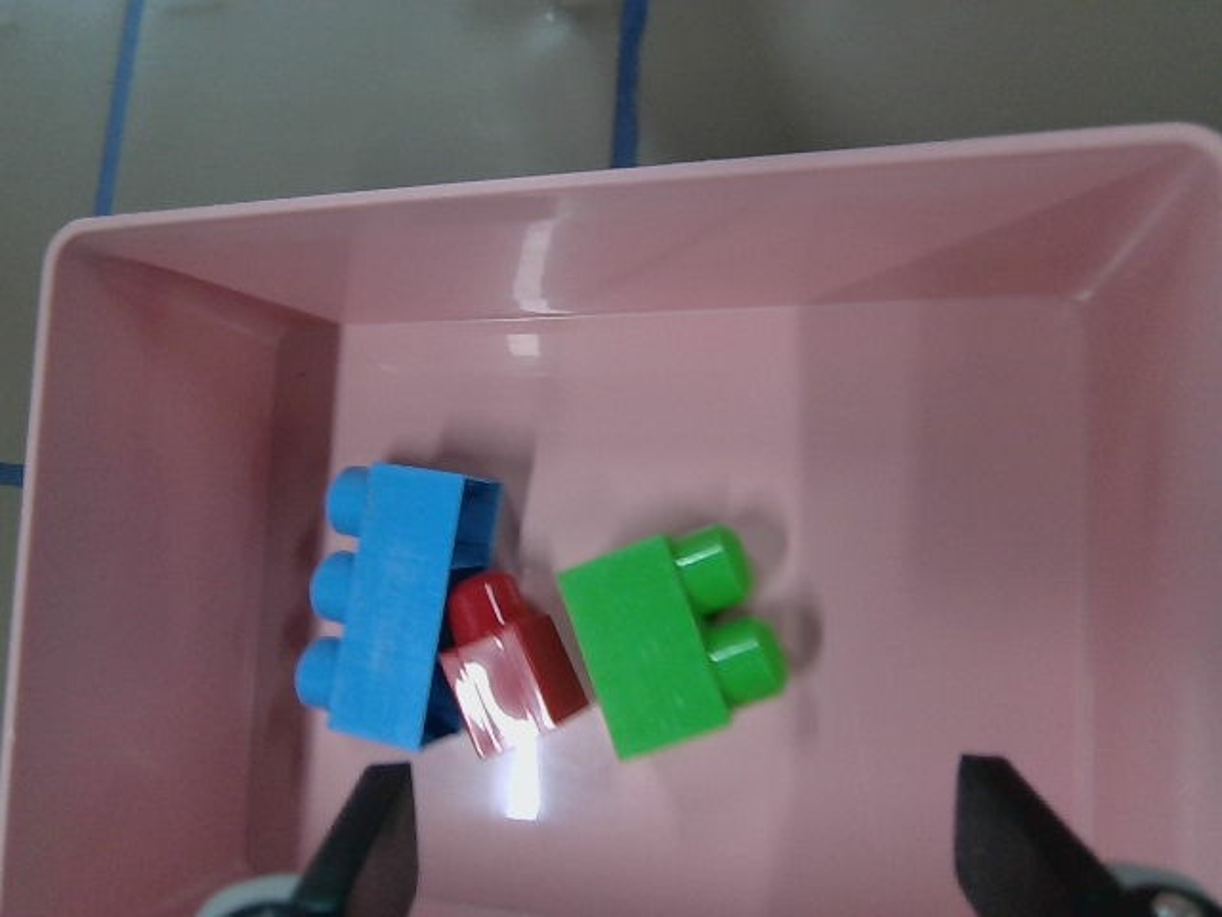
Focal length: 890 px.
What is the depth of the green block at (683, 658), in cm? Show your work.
Physical size: about 6.2 cm
Opposite edges: (642, 541), (709, 730)
Size in pixels = sqrt((709 - 642)^2 + (730 - 541)^2) = 201 px
Depth = focal length * physical size / size in pixels = 890 * 6.2 / 201 = 27.5 cm
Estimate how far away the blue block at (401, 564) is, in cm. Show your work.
Physical size: about 9.4 cm
Opposite edges: (370, 738), (419, 470)
Size in pixels = sqrt((419 - 370)^2 + (738 - 470)^2) = 272 px
Depth = focal length * physical size / size in pixels = 890 * 9.4 / 272 = 30.8 cm
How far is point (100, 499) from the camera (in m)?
0.290
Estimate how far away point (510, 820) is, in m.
0.326
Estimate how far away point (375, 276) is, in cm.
29.9
